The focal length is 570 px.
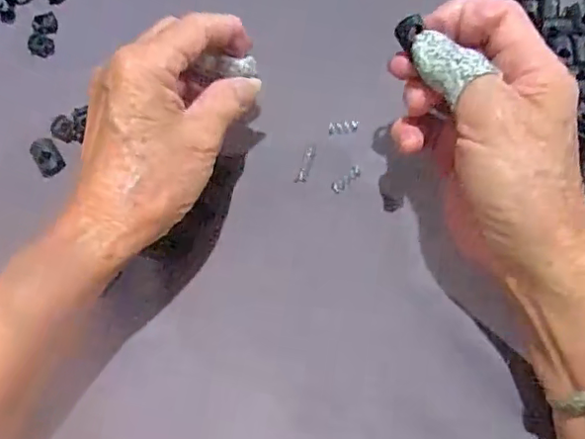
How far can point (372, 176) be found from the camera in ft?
1.098

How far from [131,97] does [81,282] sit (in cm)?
8.3

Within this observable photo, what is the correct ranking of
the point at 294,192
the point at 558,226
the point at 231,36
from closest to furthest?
the point at 558,226 → the point at 231,36 → the point at 294,192

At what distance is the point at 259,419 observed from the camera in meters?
0.292

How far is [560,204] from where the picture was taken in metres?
0.225

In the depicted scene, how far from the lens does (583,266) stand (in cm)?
23.0

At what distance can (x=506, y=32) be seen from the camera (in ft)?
0.855

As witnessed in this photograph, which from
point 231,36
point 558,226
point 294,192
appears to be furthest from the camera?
point 294,192

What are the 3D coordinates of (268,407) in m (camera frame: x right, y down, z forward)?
(-0.013, 0.098, 0.294)

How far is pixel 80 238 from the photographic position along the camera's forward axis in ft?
0.777

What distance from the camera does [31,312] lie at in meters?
0.232

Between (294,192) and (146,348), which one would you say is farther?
(294,192)

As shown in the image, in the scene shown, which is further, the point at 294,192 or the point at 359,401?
the point at 294,192

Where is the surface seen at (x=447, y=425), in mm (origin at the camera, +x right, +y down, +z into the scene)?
(79, 105, 290)

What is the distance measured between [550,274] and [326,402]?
132 mm

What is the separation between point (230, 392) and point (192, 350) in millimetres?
29

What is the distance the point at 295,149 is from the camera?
339 millimetres

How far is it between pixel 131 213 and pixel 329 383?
0.454 feet

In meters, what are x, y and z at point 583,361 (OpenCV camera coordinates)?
(0.123, 0.060, 0.240)

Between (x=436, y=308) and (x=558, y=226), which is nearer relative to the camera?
(x=558, y=226)

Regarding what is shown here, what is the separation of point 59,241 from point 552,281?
0.205 metres

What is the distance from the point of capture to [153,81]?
25.5cm
